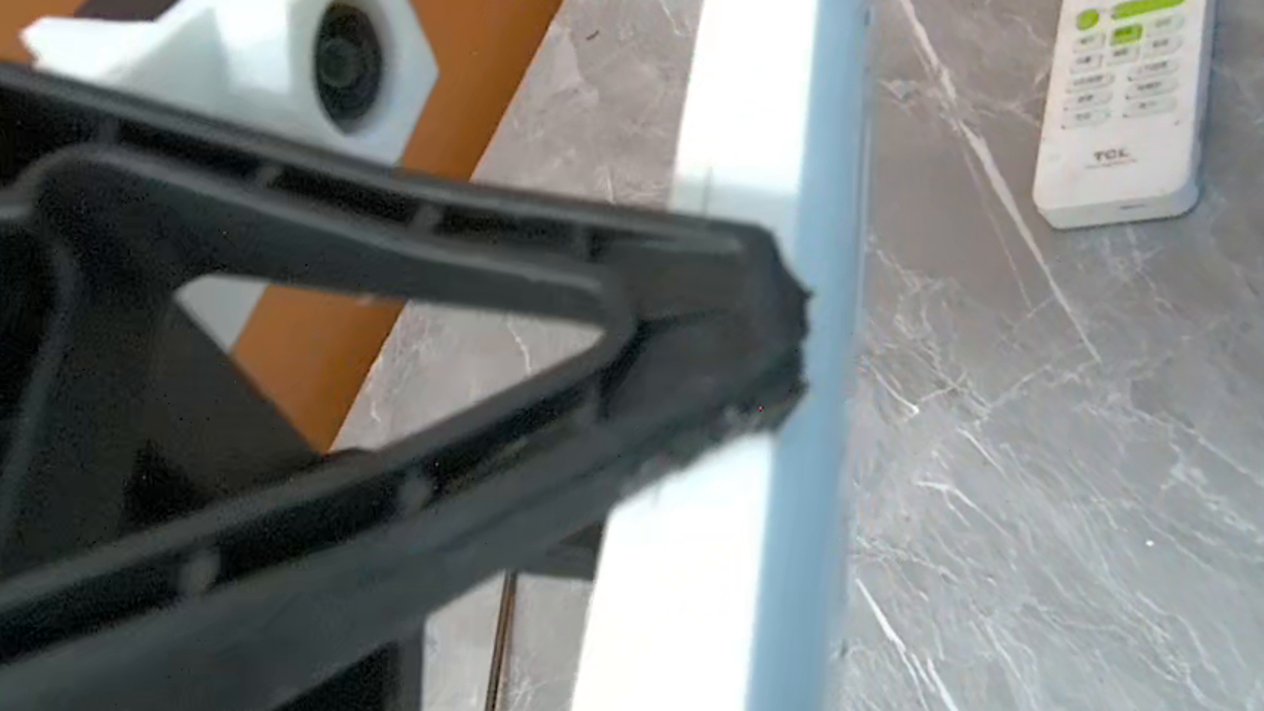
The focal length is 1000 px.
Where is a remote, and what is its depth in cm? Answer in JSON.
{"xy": [1124, 112], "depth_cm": 37.1}
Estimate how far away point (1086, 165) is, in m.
0.37
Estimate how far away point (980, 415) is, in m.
0.37
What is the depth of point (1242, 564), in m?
0.29
